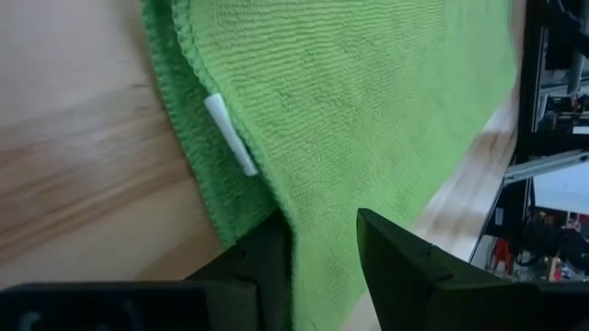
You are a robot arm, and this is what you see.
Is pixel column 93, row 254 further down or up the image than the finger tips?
down
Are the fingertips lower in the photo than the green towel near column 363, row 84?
yes
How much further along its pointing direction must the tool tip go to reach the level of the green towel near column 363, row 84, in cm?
4.0 cm
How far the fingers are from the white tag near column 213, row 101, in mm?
58 mm
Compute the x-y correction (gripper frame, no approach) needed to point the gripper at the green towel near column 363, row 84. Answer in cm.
1.9 cm right / 4.6 cm up
